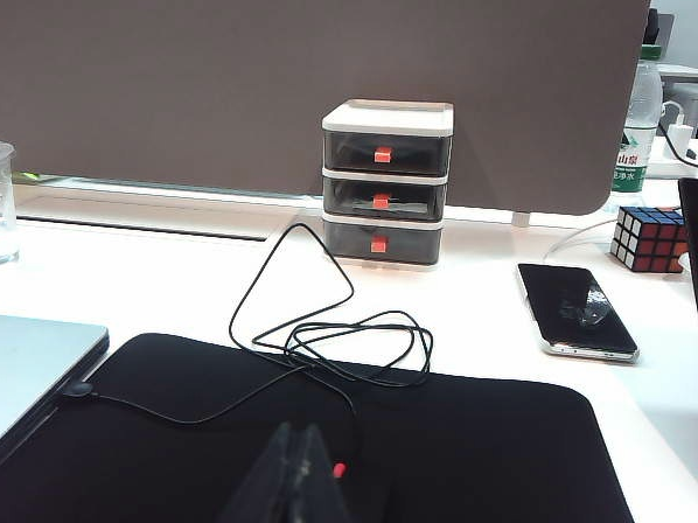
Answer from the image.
Approach-axis distance from fingertips to the phone, please. Reply in plain English.
Answer: I'd say 0.321 m.
